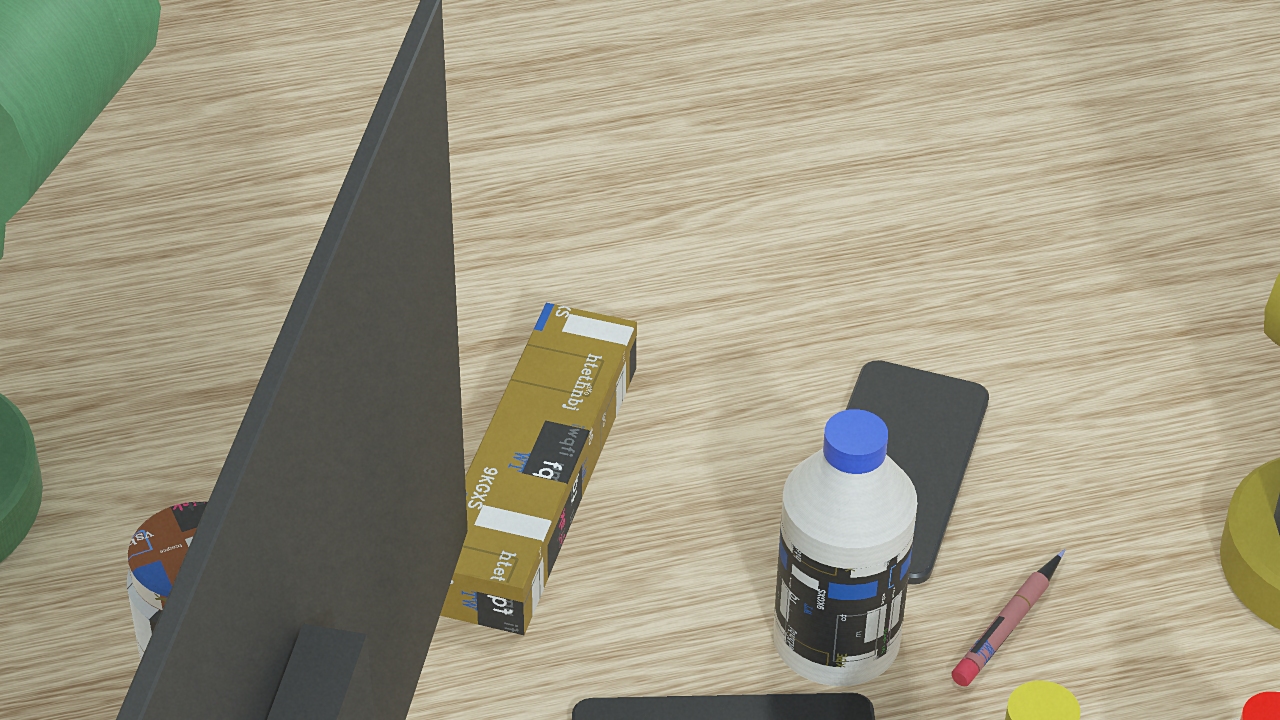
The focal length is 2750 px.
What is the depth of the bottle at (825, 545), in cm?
133.3
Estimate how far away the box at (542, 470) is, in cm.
144.7
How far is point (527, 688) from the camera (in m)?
1.375
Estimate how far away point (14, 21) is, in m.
1.144
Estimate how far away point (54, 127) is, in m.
1.157
